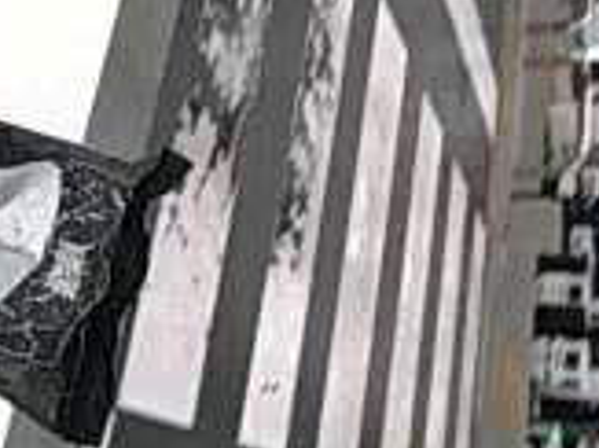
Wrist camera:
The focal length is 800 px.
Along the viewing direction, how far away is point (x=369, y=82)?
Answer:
The depth is 375.2 cm.
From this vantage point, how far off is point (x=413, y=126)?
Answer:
About 453.0 cm from the camera.
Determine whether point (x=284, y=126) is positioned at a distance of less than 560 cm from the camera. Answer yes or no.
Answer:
Yes
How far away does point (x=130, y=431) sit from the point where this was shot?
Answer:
Its depth is about 203.6 cm.
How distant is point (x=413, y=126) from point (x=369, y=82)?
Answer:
My estimate is 84.4 cm.
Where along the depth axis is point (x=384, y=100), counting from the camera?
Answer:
It's roughly 396.8 cm from the lens.
